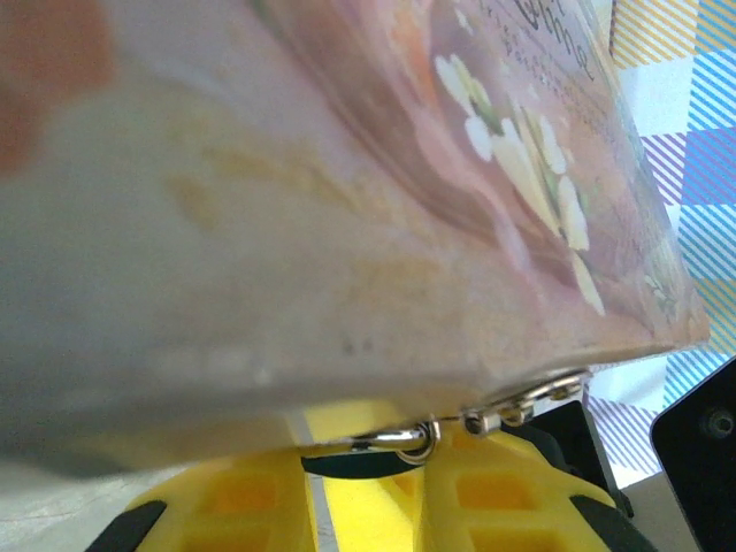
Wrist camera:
In this photo, does the surface at 697,66 lie less than 80cm from the point the shot was taken from?
yes
how far behind the surface at 570,447, depth-wise, is the surface at 681,213? In centimeters, please.
39.4
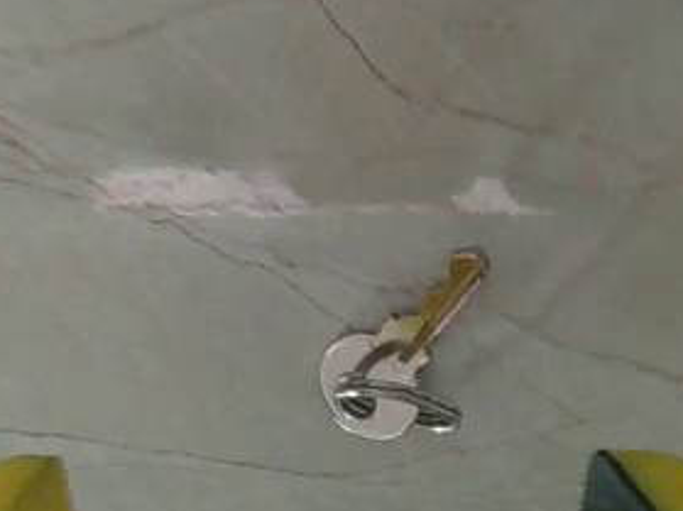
In this photo, does the surface at 140,402 lie less than 30cm from the point the shot was taken from?
yes
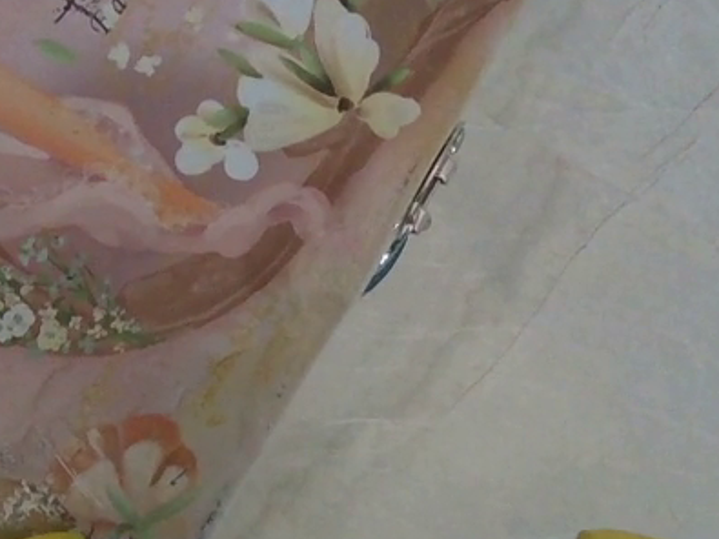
In this photo, does the surface at 561,303 lie less than 50cm from the point the shot was taken from?
yes
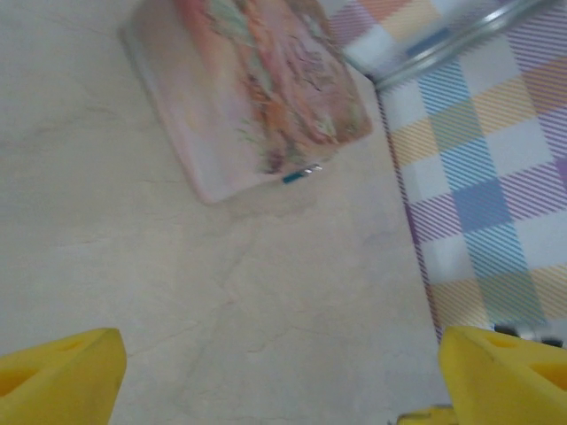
In this photo, does the surface at 427,74 lie less than 140cm from the point the shot was taken from?
yes
